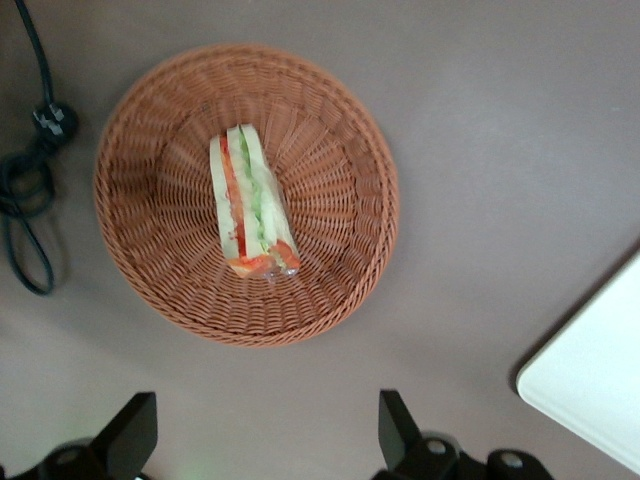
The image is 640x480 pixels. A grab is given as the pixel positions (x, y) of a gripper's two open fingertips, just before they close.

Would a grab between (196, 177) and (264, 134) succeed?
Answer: No

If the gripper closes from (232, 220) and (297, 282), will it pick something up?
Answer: No

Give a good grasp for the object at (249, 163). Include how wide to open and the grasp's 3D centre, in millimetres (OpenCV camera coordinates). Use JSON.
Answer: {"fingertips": [[206, 224], [293, 209]], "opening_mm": 77, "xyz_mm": [-62, -23, 327]}

